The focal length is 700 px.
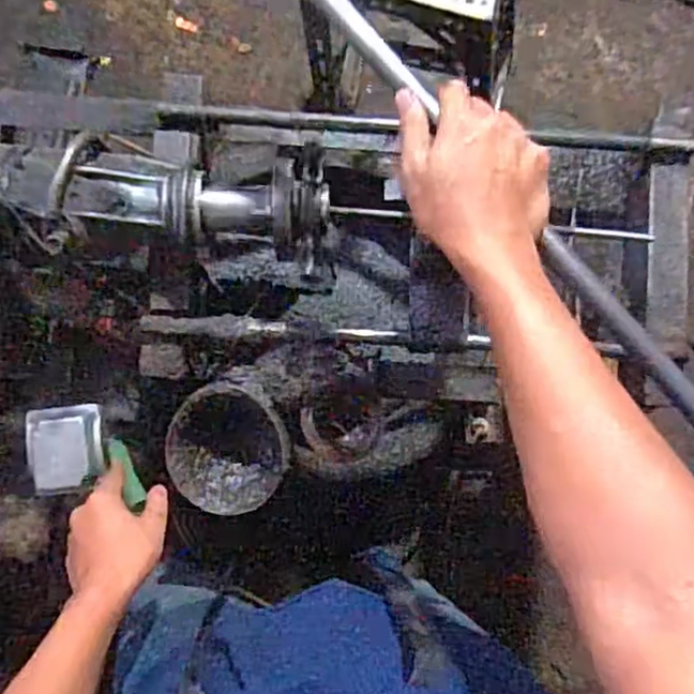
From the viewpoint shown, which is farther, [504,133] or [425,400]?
[425,400]

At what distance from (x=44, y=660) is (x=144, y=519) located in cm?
14.4

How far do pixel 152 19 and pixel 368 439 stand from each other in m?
1.066

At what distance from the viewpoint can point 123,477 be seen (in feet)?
2.149

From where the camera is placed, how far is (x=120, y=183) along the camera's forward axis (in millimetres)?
614

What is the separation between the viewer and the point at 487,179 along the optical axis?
1.477 feet

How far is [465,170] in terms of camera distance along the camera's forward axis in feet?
1.490

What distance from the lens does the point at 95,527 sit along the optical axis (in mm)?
573

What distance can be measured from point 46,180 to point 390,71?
0.302m

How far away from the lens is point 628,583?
31.5 centimetres

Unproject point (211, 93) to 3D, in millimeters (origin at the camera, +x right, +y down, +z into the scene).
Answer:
(-265, -495, 1415)

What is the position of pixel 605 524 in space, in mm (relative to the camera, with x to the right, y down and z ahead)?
(124, 86, 333)

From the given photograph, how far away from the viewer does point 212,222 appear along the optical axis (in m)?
0.629

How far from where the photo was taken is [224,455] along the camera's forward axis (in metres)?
0.708

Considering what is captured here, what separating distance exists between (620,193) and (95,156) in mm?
526

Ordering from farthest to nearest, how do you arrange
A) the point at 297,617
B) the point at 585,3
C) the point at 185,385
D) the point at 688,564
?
the point at 585,3
the point at 185,385
the point at 297,617
the point at 688,564

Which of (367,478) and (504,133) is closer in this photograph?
(504,133)

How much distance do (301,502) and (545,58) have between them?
1161 millimetres

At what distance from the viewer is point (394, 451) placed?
738mm

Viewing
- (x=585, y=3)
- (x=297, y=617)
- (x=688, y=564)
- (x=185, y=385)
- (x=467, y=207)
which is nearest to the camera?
(x=688, y=564)

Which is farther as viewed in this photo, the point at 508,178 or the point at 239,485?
the point at 239,485

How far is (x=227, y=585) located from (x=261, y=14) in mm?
1160

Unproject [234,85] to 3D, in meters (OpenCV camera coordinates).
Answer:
(-0.221, -0.511, 1.412)
